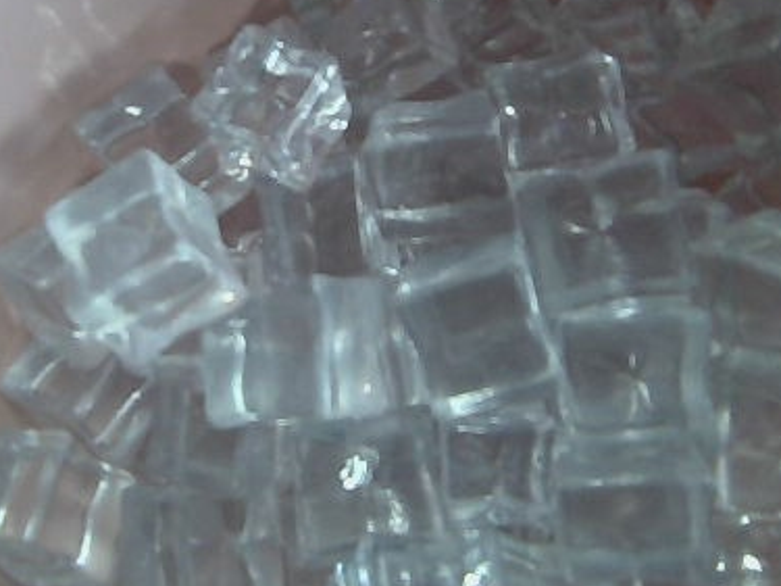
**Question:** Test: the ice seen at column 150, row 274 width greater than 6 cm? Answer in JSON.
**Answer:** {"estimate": false}

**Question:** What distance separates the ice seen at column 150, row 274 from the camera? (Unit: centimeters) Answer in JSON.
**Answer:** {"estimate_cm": 14.6}

